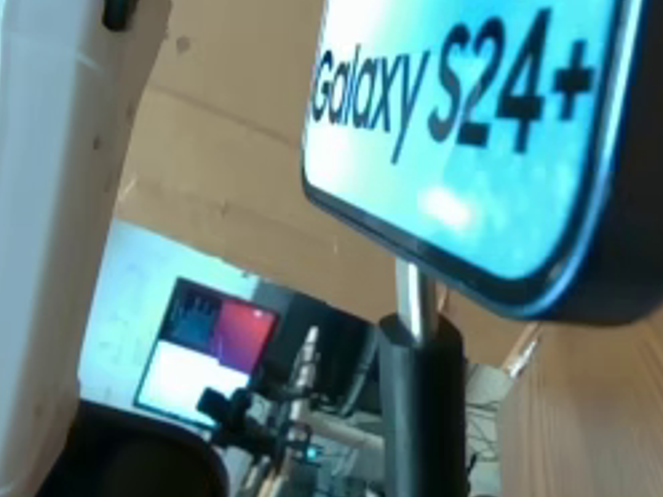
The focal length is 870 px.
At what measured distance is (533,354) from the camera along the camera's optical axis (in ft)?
2.843

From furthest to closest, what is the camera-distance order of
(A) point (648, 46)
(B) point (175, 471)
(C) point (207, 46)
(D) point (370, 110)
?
(C) point (207, 46) > (B) point (175, 471) > (D) point (370, 110) > (A) point (648, 46)

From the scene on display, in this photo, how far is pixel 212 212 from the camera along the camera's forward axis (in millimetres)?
913

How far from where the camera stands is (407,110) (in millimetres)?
72

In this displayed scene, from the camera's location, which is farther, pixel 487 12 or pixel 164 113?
pixel 164 113

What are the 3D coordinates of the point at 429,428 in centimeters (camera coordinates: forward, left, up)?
(8.4, -1.0, -1.7)

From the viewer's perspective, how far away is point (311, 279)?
0.917 m

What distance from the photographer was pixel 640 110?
0.140 ft

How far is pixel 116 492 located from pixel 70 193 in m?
0.131

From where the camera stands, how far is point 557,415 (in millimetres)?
750

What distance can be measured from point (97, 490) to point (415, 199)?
294 mm

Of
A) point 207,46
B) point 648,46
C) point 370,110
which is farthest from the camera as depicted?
point 207,46

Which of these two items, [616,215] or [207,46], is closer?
[616,215]

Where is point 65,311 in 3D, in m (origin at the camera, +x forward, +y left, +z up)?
(0.277, 0.079, -0.019)

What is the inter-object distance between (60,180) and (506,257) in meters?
0.216

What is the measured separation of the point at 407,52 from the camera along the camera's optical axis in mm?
75

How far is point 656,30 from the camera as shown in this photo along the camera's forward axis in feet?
0.137

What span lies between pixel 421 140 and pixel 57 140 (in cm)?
19.3

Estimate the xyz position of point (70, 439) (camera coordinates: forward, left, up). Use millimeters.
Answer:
(352, 98, -73)

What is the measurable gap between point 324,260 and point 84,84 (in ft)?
2.220

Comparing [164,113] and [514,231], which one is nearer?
[514,231]

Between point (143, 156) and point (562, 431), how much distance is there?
0.493 m

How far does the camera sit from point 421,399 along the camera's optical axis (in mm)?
85
